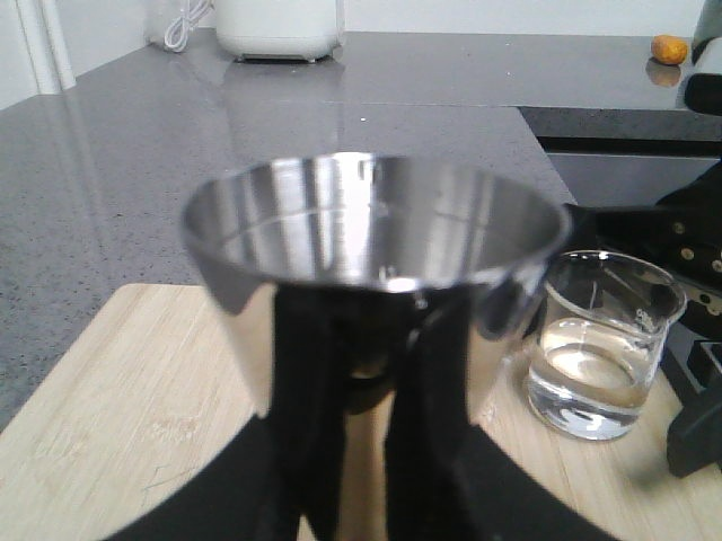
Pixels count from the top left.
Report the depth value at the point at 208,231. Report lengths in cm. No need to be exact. 12 cm
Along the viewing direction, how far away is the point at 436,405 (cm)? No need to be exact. 7 cm
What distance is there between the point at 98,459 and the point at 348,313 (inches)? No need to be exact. 8 in
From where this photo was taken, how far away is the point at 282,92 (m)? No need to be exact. 0.77 m
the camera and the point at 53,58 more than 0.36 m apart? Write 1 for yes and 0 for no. 1
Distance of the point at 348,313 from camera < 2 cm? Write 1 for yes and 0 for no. 0
